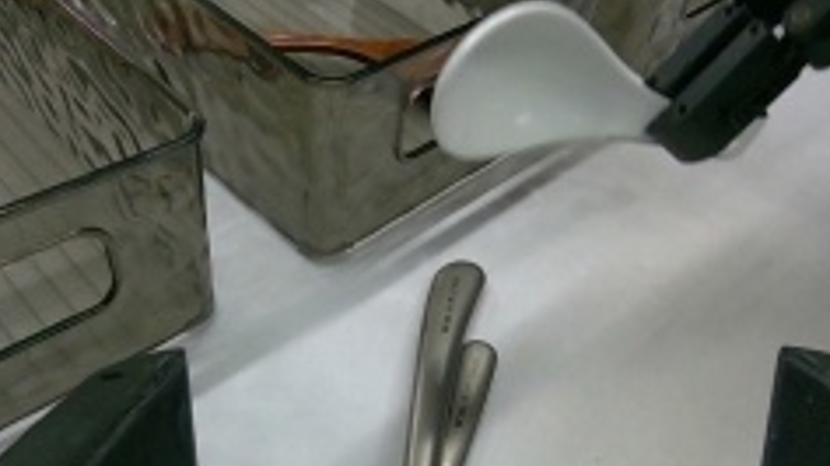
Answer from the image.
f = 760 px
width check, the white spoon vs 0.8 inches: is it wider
Yes
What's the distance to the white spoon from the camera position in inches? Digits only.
8.0
